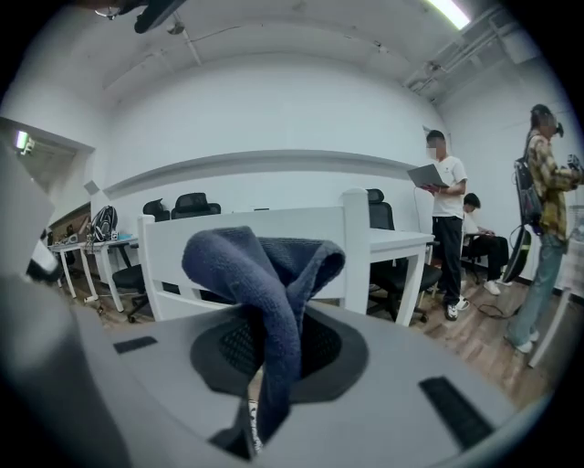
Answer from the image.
Query: Give me the range from the camera to the spot at pixel (173, 166). (Unit: inches) Return JSON.
Result: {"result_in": 44.1}
Query: Of the spot at pixel (376, 177) and the spot at pixel (193, 129), which one is farther from the camera? Return JSON.
Result: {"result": "spot at pixel (376, 177)"}
Query: does the spot at pixel (205, 143) sit further than 30 inches away from the lens
Return JSON.
Result: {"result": true}
